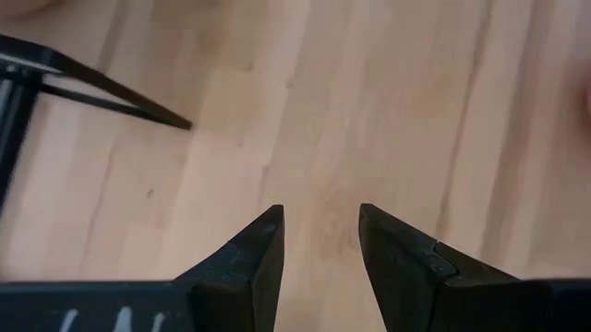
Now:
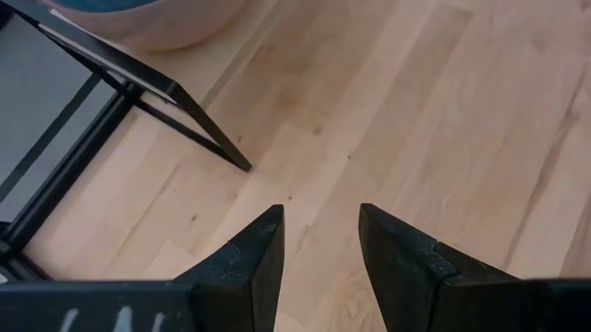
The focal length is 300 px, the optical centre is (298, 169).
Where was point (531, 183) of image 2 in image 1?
[467, 66]
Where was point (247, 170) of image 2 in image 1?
[188, 128]
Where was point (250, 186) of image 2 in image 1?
[197, 144]
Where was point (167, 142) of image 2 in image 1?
[94, 123]
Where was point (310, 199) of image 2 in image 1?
[261, 140]
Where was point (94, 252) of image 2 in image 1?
[60, 255]
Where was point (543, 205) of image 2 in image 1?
[481, 84]
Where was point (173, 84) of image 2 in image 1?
[48, 52]
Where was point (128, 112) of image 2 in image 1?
[36, 102]
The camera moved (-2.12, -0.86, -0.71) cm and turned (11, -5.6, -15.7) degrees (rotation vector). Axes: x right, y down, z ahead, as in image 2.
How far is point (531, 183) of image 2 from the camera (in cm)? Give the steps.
In image 1: (467, 66)
Lens distortion: small
With the camera's turn undone = (467, 66) rotated by (-11, 5.6, 15.7) degrees = (516, 176)
Shift in x = 516 - 531 = -15 px
Pixels from centre = 516 - 298 = 218 px
Depth = (focal length · move right - pixels from centre · move ahead) / shift = (300 · (-2.12) - 218 · (-0.71)) / (-15) = (-636 - (-154.78)) / (-15) = -481.22 / (-15) = 32.1 cm
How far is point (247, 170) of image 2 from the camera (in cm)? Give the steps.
In image 1: (188, 128)
Lens distortion: small
With the camera's turn undone = (188, 128) rotated by (-11, 5.6, 15.7) degrees = (228, 162)
Shift in x = 228 - 247 = -19 px
Pixels from centre = 228 - 298 = -70 px
Depth = (focal length · move right - pixels from centre · move ahead) / shift = (300 · (-2.12) - (-70) · (-0.71)) / (-19) = (-636 - 49.7) / (-19) = -685.7 / (-19) = 36.1 cm
